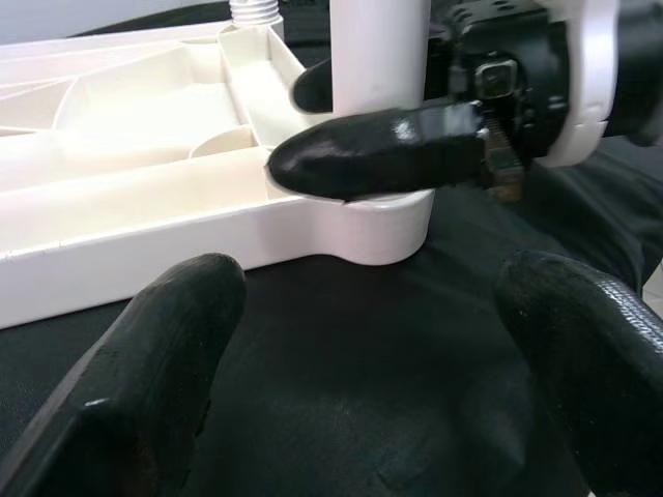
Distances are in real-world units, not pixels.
Point [502, 290] and point [171, 366] are 2.8in apart.
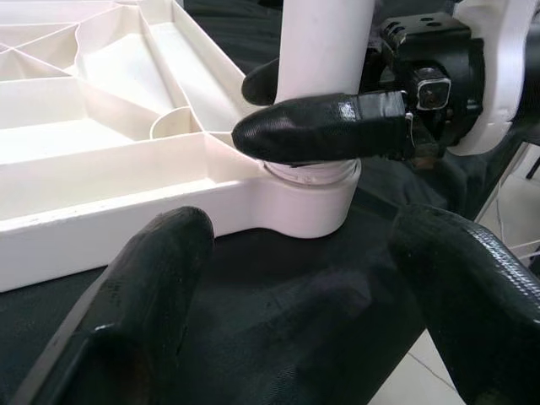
Point [99, 73] and point [25, 251] are 7.5in apart.
